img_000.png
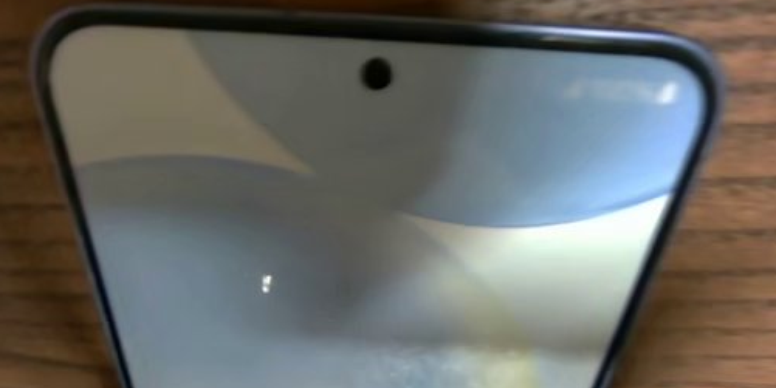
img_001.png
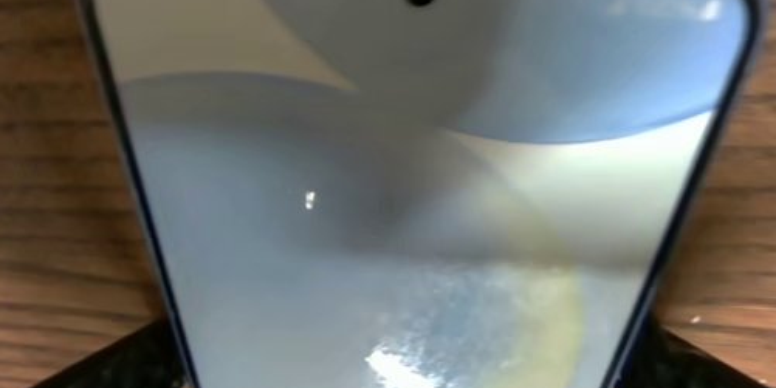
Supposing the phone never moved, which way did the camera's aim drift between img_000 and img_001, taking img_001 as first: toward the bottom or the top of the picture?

The top

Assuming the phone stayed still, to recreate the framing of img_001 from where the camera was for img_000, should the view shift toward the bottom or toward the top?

Toward the bottom

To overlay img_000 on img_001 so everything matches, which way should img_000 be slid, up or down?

Up

